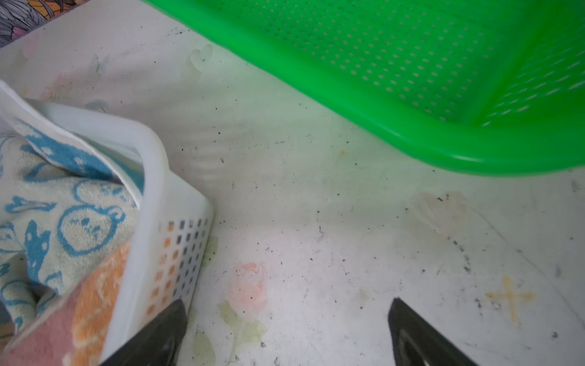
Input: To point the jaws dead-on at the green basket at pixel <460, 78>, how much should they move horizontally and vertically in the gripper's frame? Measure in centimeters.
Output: Go 14.1 cm to the right and 9.1 cm up.
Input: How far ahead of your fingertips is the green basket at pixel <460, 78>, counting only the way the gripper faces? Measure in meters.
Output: About 0.123 m, forward only.
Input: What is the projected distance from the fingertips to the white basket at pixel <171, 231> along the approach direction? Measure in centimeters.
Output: About 6.3 cm along the axis.
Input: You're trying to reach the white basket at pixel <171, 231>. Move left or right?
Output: For the white basket at pixel <171, 231>, it's left.
